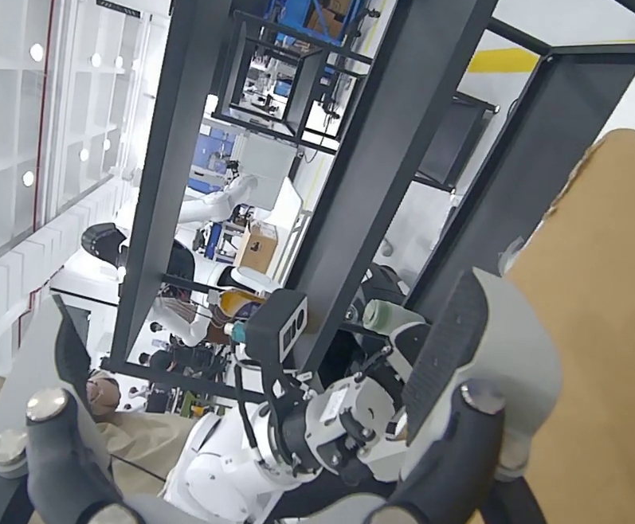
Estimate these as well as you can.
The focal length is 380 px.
What is the distance between point [533, 208] and point [452, 376], measured point to point?
a) 0.79 m
b) 1.13 m
c) 0.55 m
a
What's the spatial distance between point [274, 365] and point [466, 398]?
a) 2.62 m
b) 0.55 m
c) 0.25 m
d) 1.20 m
c
How far into the scene is point [274, 365], counting from the camera?
a) 0.07 m
b) 0.15 m
c) 0.31 m
c
Seen from the camera, which is farther off, point [417, 501] or point [481, 288]?
a) point [417, 501]
b) point [481, 288]
b
What's the distance between point [417, 501] and point [481, 288]?
a) 0.08 m
b) 0.01 m
c) 0.03 m
d) 0.05 m
d
Depth comparison between point [277, 471] and point [533, 208]: which is farther?
a) point [277, 471]
b) point [533, 208]
b
From this vantage point, how far off is point [452, 376]?
a) 0.08 m
b) 0.02 m
c) 0.04 m
d) 0.01 m
a
What's the depth of point [466, 398] in this frame?
a) 0.08 m
b) 0.05 m
a
